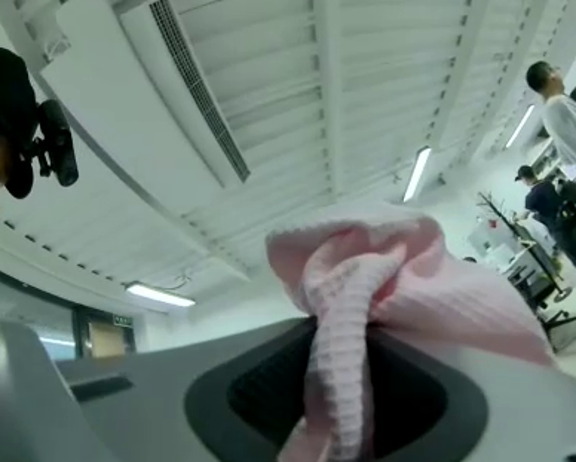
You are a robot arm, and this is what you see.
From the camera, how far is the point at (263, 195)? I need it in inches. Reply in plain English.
Measured from the camera, the point at (263, 195) is 105.0 in away.
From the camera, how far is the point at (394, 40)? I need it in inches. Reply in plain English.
Measured from the camera, the point at (394, 40) is 56.2 in away.
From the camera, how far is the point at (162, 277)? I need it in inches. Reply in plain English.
Measured from the camera, the point at (162, 277) is 129.2 in away.
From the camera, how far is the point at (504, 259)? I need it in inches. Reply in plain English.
Measured from the camera, the point at (504, 259) is 91.1 in away.
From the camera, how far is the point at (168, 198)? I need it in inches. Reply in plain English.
Measured from the camera, the point at (168, 198) is 70.7 in away.
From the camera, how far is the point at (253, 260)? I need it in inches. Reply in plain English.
Measured from the camera, the point at (253, 260) is 155.6 in away.
